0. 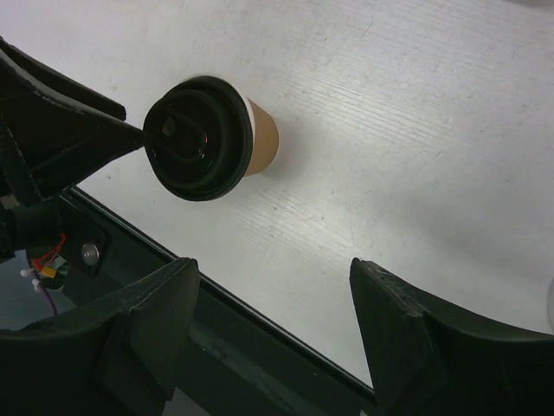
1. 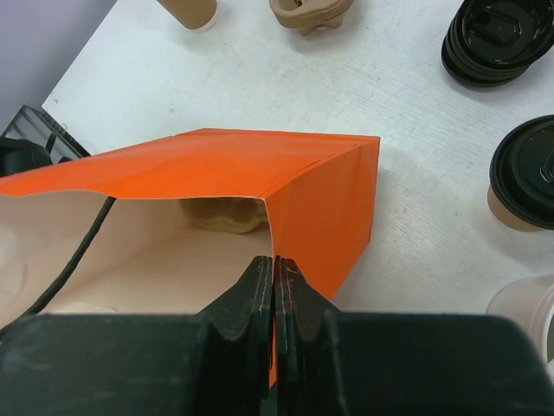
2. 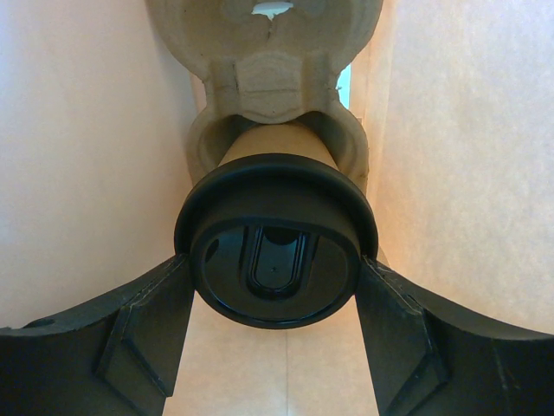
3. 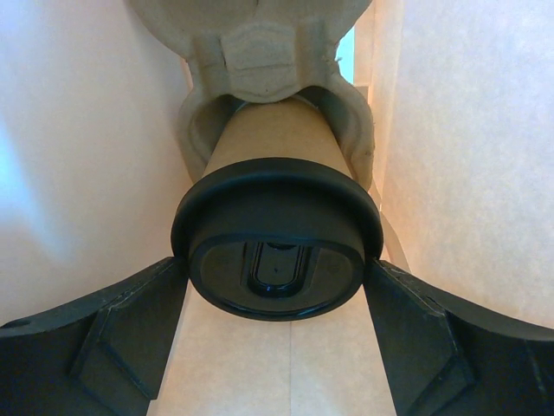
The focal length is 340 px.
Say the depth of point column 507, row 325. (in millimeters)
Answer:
74
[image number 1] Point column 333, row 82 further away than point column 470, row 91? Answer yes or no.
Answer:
yes
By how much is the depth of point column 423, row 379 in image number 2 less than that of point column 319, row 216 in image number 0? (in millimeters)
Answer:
245
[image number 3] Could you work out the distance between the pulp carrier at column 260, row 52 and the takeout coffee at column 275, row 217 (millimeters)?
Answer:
105
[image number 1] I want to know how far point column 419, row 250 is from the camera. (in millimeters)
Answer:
352
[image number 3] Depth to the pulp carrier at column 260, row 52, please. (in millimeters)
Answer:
177
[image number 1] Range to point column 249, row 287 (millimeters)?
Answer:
103
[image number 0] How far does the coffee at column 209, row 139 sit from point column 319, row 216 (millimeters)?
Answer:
137
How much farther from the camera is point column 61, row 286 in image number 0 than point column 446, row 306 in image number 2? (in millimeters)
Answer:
385
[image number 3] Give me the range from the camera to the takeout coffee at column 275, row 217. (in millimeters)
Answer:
114
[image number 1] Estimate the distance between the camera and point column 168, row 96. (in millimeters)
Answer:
533
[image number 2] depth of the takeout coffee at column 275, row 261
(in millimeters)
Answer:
135
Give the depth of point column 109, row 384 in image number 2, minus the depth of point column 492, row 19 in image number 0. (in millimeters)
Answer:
-186
